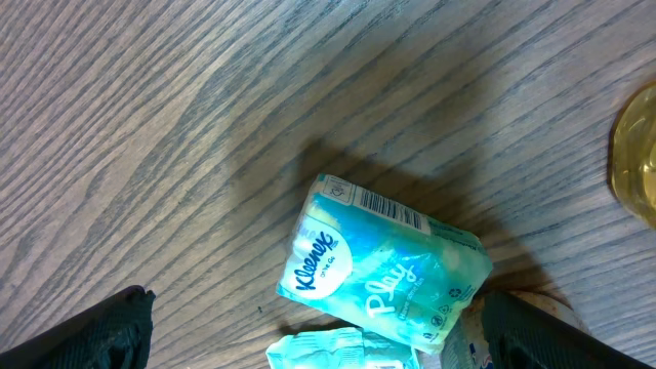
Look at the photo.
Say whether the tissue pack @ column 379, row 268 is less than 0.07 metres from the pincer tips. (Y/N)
Y

